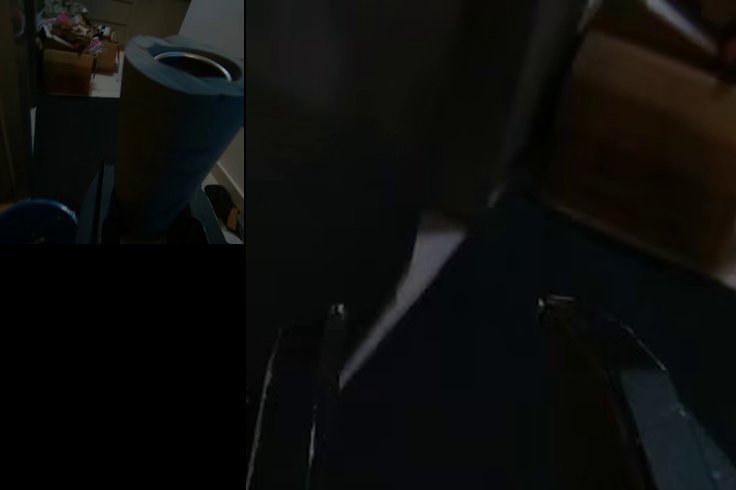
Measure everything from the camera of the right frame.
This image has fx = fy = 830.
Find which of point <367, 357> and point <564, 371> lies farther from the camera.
point <367, 357>
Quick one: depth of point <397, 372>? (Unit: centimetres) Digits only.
110.4
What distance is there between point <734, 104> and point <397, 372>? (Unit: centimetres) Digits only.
63.2
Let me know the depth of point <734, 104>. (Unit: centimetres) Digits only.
126.1
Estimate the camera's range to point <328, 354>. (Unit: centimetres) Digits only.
9.0
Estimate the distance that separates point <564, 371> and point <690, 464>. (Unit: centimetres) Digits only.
2.3
